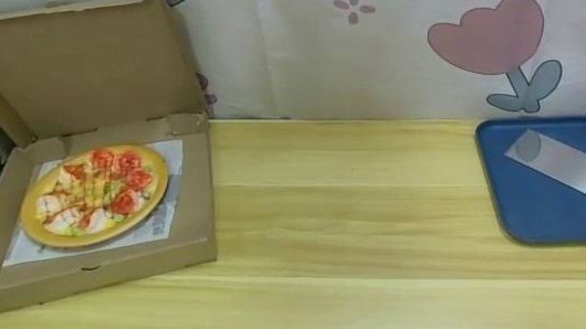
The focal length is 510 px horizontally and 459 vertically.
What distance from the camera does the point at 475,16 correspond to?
586mm

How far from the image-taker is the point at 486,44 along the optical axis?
2.033ft

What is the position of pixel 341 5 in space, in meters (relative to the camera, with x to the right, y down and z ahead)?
(0.056, -0.208, 0.581)

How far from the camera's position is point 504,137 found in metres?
0.691

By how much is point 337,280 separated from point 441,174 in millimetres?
211

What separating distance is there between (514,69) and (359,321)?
15.89 inches

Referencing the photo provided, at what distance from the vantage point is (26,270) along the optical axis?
25.59 inches

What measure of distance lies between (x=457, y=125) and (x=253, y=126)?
0.302m

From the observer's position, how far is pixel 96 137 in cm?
79.5

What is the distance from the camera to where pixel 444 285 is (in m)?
0.560

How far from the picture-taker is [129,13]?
61.6cm

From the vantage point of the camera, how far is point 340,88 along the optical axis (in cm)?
71.2

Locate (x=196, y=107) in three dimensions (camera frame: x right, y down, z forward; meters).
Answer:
(-0.142, -0.096, 0.785)

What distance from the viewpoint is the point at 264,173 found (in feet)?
2.312

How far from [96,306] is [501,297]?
0.422m

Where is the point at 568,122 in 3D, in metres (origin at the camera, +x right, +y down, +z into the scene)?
(0.415, -0.067, 0.726)

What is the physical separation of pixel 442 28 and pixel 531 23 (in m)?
0.115
